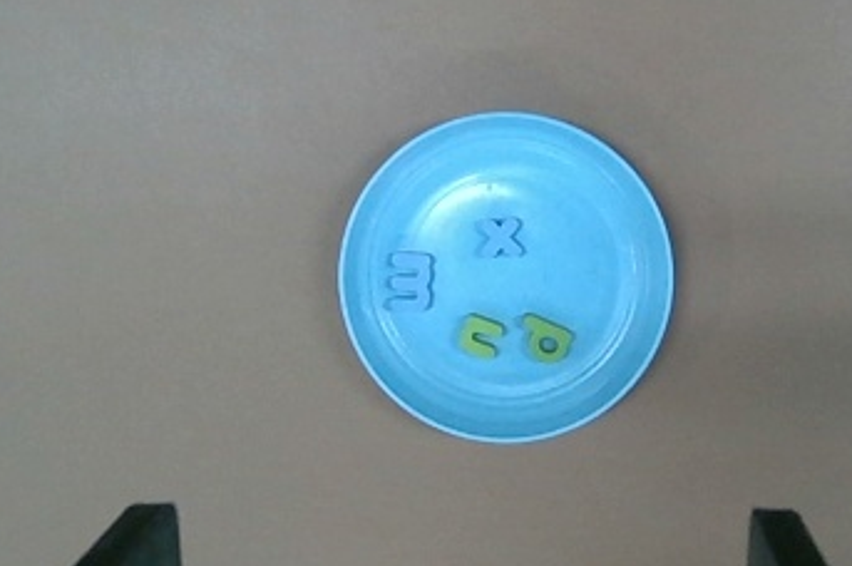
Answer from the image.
How far in the gripper's pointing direction does the blue plate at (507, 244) lie beyond the fingertips in cm? Reply in plain English.
=> 43.2 cm ahead.
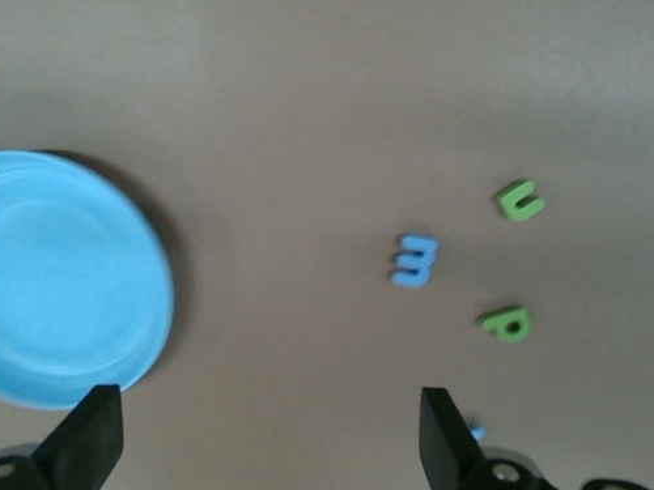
How far in the gripper's pointing direction does the blue plate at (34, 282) lie beyond the fingertips in cm? Reply in plain English.
=> 21.9 cm ahead.
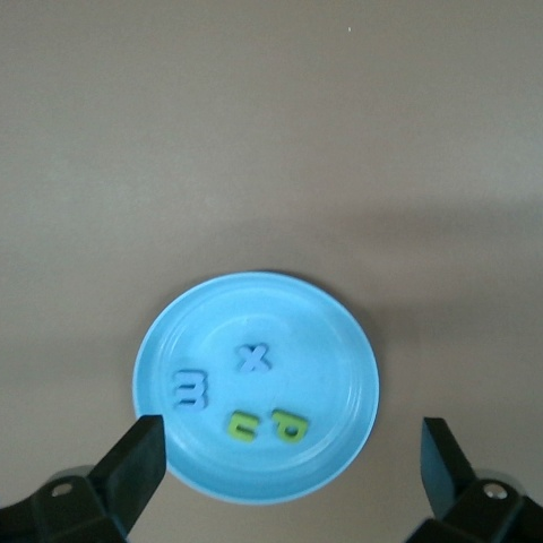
How far in the gripper's pointing direction does the blue plate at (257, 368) lie beyond the fingertips in cm? Reply in plain English.
=> 20.3 cm ahead.
